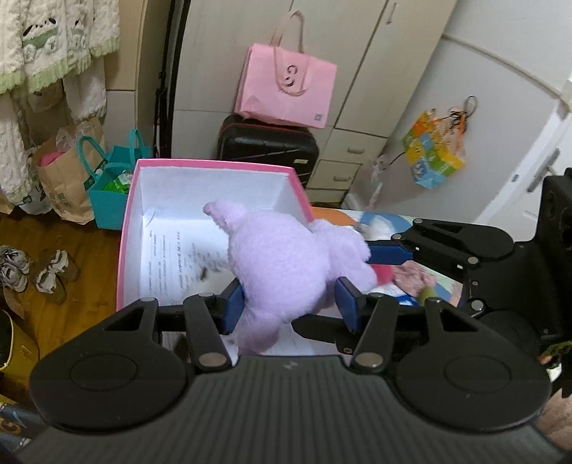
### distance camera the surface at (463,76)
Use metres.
around 0.822 metres

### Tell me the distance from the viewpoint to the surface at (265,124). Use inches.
around 36.5 inches

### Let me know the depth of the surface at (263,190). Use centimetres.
around 37.2 centimetres

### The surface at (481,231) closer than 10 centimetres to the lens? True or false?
false

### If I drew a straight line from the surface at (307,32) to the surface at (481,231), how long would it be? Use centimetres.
around 93.1 centimetres

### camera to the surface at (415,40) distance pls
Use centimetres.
around 87.0 centimetres

